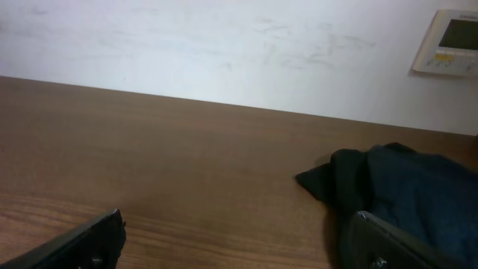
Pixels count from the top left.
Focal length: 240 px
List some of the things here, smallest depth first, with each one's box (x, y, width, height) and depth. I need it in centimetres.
- dark blue cloth: [296, 143, 182, 125]; 28.7 cm
- white wall thermostat: [413, 10, 65, 65]; 47.8 cm

